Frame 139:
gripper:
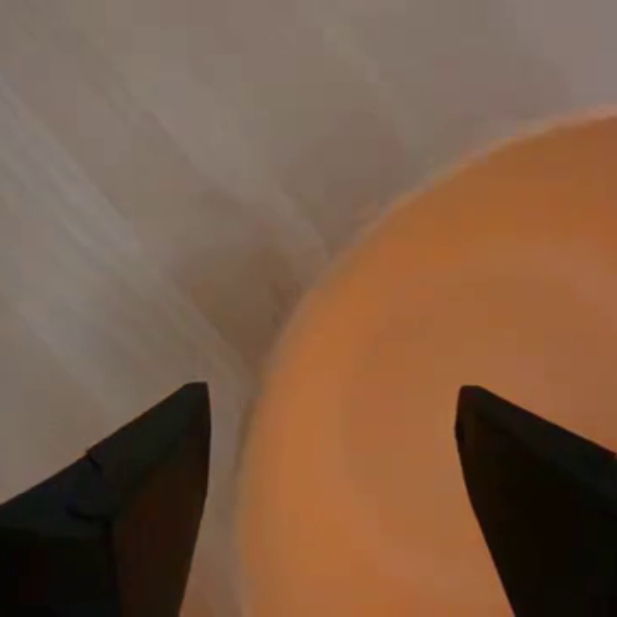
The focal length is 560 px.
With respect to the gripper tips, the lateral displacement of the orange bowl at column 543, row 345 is 0.08 meters to the right.
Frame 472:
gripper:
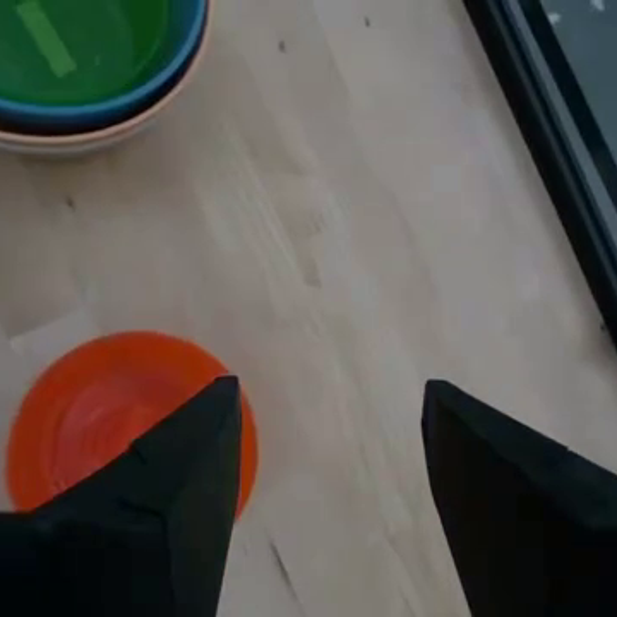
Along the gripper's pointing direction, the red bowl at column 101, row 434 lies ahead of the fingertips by 0.16 meters.
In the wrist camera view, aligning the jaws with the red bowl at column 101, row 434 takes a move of 0.10 meters to the left and 0.11 meters down.
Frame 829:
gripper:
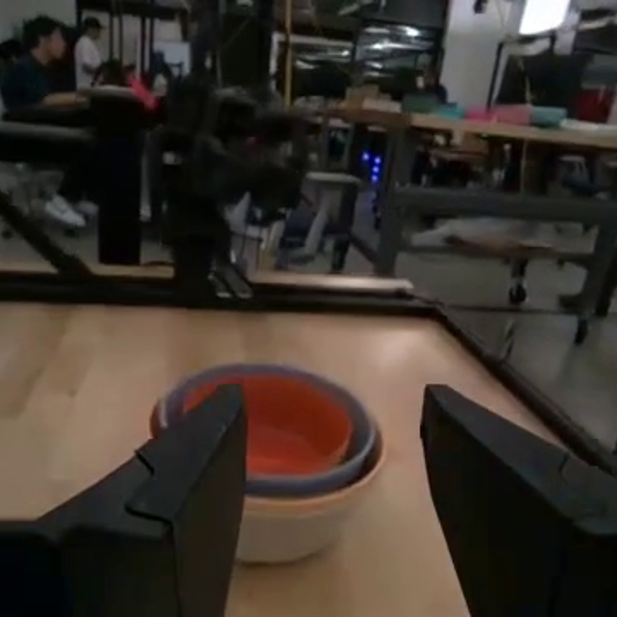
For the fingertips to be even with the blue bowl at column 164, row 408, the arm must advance 0.24 meters.
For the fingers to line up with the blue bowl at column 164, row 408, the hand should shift 0.09 meters to the left.
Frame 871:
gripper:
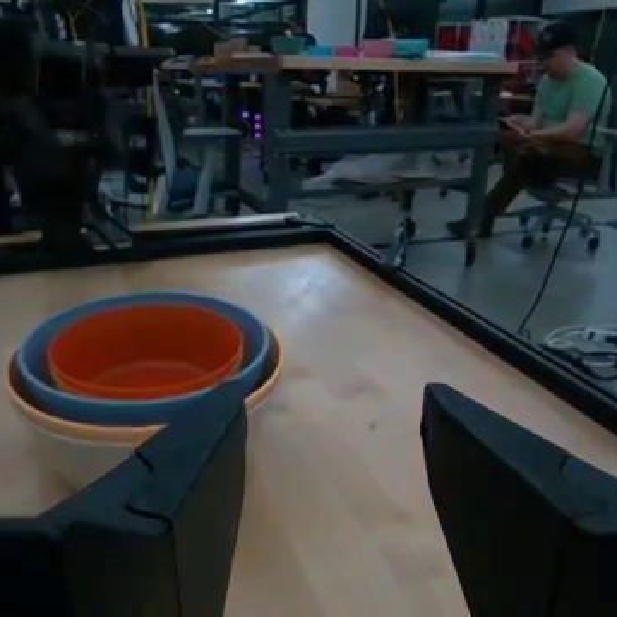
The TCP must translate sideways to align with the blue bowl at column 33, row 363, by 0.15 meters to the left.
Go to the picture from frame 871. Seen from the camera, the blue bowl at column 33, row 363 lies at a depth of 0.32 meters.
